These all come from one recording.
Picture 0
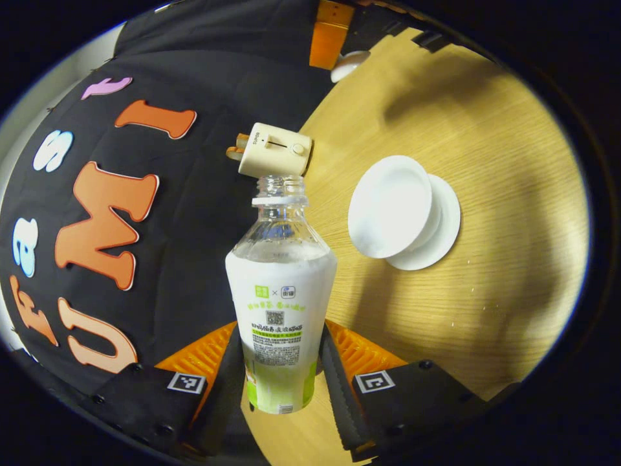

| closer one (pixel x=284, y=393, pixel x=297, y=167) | Pixel x=284, y=393. |
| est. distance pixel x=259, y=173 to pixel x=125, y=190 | 43.5 cm. |
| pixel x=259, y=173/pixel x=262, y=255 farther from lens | Pixel x=259, y=173. |
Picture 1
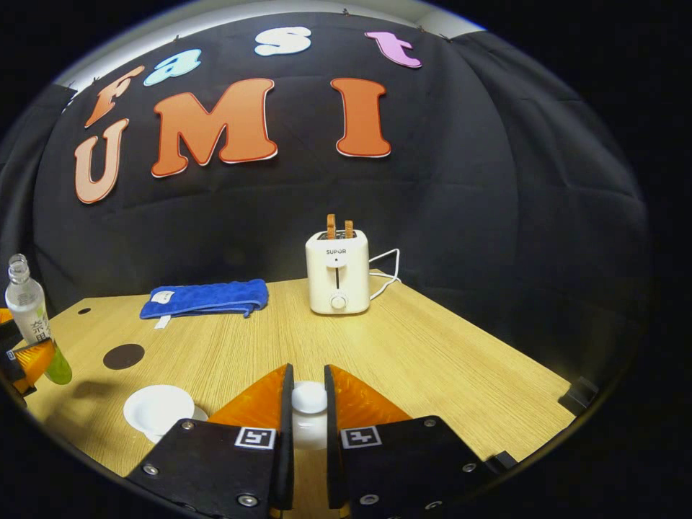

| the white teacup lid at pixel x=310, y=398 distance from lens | 10.7 cm. |
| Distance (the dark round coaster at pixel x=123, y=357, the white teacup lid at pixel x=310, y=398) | 43.1 cm. |
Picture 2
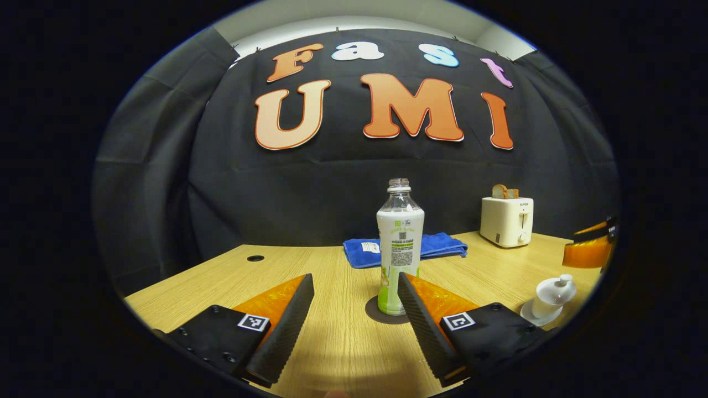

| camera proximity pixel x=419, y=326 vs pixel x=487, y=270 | Pixel x=419, y=326. |
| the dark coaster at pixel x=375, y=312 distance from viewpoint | 23.5 cm. |
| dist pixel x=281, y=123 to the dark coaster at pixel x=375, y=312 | 71.7 cm. |
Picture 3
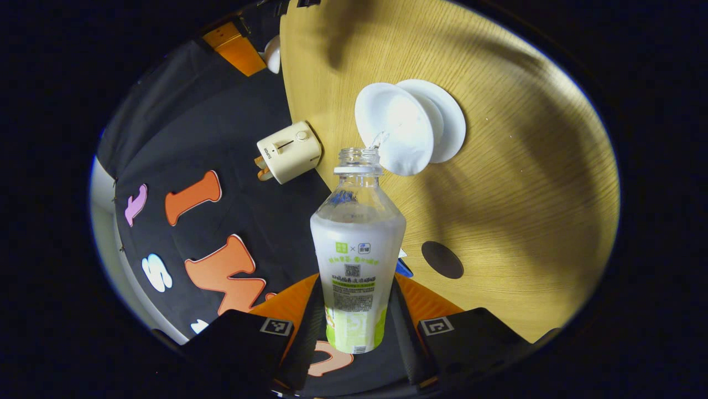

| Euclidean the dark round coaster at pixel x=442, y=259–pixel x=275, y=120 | 93.6 cm. |
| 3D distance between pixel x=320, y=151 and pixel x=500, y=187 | 47.8 cm. |
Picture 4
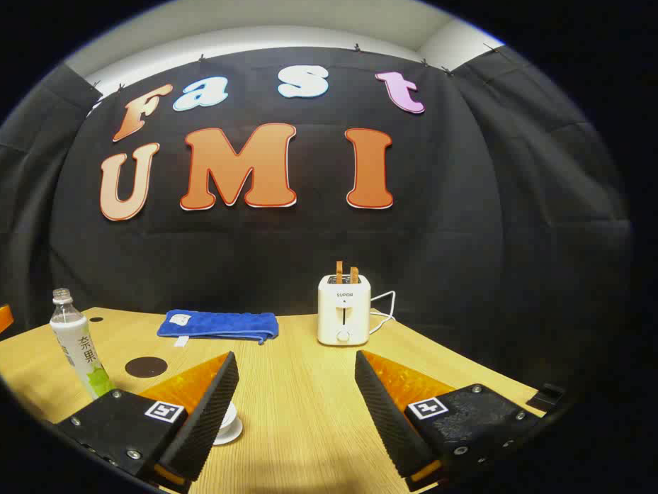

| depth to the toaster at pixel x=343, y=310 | 50.9 cm. |
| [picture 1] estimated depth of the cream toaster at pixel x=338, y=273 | 46.2 cm. |
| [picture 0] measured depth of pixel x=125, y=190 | 42.7 cm. |
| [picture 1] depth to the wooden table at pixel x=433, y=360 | 30.2 cm. |
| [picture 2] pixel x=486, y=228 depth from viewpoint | 53.3 cm. |
